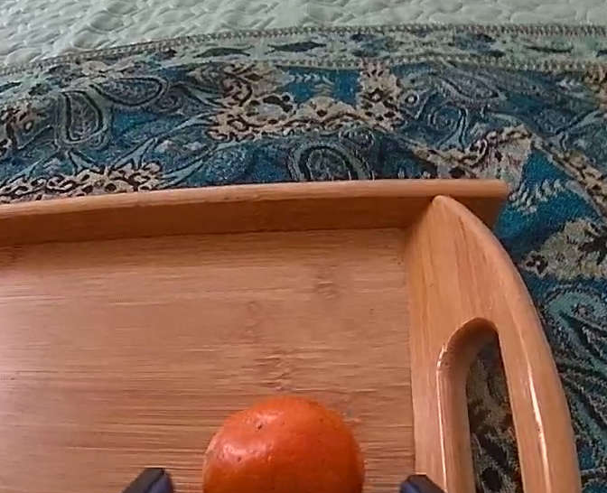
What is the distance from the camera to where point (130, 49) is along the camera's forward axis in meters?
0.488

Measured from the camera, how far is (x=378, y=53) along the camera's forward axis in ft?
1.411

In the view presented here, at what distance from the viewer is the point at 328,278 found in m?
0.249

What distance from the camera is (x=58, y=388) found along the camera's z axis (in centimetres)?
21.7

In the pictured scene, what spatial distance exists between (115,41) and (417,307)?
0.402m

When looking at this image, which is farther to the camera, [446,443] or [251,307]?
[251,307]

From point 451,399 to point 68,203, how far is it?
18.0 cm

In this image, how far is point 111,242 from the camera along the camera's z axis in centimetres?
27.9

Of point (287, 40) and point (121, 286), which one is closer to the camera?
point (121, 286)

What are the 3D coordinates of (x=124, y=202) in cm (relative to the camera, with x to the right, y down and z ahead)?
(-7.4, -1.9, 27.5)

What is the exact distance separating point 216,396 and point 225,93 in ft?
0.784

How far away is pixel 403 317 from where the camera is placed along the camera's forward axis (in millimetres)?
230

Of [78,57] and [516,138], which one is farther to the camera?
[78,57]

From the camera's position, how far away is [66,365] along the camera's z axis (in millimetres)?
225

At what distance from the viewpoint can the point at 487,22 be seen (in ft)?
1.591

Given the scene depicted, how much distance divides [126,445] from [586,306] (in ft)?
0.546

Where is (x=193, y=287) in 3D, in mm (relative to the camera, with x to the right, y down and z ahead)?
(-41, 15, 252)

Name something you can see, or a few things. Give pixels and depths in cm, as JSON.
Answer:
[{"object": "larger orange", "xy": [284, 485], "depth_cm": 13.1}, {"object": "wooden tray", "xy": [80, 323], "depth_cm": 24.1}]
